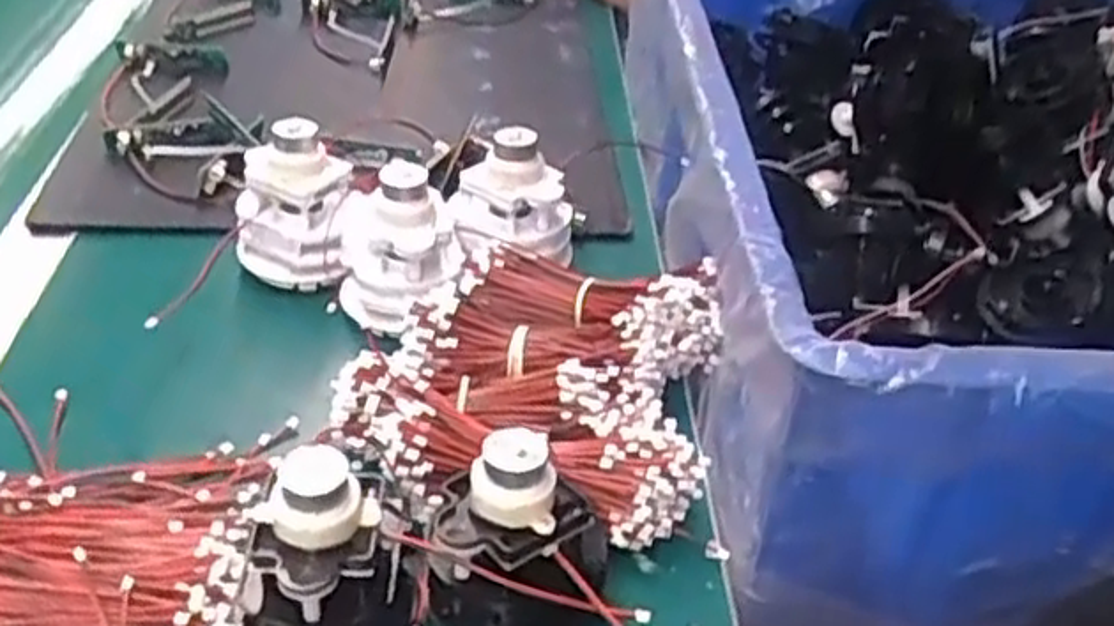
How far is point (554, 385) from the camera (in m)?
0.519
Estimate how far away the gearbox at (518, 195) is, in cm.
62.5
